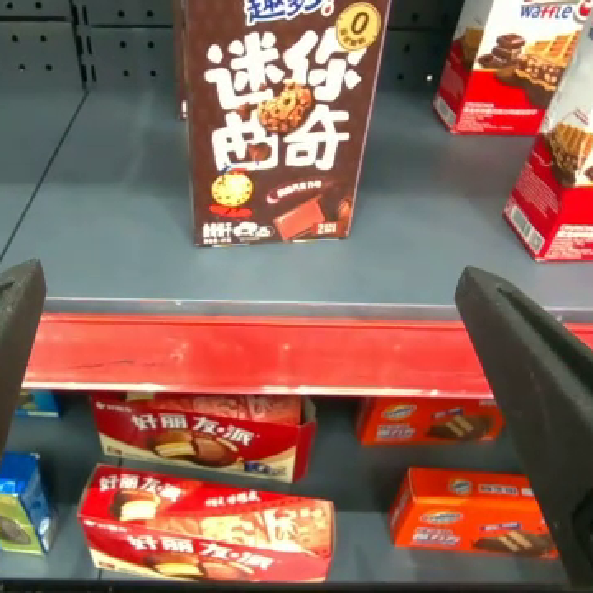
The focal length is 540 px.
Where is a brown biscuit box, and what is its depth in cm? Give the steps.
Position in the image: (280, 114)
Opposite edges: (188, 122), (366, 122)
Size in the image = 366 − 188 = 178 px
Actual size ≈ 8.8 cm
Distance from the camera = focal length × actual size / size in the image = 540 × 8.8 / 178 = 26.7 cm
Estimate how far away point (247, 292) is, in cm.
27.8
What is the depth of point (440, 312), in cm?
26.9
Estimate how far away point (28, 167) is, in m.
0.37
